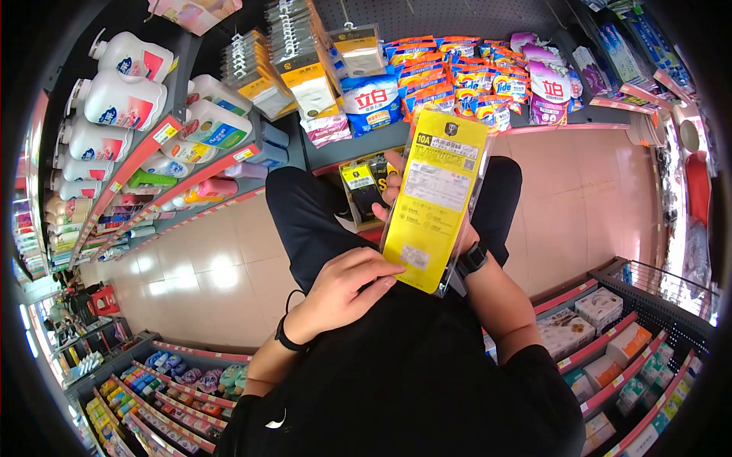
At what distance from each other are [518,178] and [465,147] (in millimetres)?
365

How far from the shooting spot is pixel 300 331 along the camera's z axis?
29.0 centimetres

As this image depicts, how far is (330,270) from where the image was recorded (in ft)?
0.943

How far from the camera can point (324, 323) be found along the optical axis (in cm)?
28.2

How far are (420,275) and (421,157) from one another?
15.9 cm

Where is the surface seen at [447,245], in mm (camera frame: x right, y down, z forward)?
(100, 20, 293)

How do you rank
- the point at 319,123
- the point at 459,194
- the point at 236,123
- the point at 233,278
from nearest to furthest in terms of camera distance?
the point at 459,194 < the point at 236,123 < the point at 319,123 < the point at 233,278

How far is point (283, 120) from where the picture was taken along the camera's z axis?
2.646 ft

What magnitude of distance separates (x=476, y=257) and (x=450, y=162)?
15.2 centimetres

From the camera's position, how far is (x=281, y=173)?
1.894ft

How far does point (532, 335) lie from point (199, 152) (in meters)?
0.859

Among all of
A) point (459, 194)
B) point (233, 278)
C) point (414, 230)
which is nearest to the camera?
point (459, 194)

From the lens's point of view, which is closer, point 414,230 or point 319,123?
point 414,230

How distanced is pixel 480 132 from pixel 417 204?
127mm

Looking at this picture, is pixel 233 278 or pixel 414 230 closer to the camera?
pixel 414 230

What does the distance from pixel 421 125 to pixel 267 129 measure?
66.2 cm

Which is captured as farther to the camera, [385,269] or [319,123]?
[319,123]

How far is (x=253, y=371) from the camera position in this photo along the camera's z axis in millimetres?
319

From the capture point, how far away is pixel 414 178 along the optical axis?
295mm

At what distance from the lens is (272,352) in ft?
1.010

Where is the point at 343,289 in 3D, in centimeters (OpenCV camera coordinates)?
(-3.2, 7.1, 27.0)

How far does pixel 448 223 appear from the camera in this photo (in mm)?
288

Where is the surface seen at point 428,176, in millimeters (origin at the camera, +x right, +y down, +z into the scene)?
(74, -68, 289)
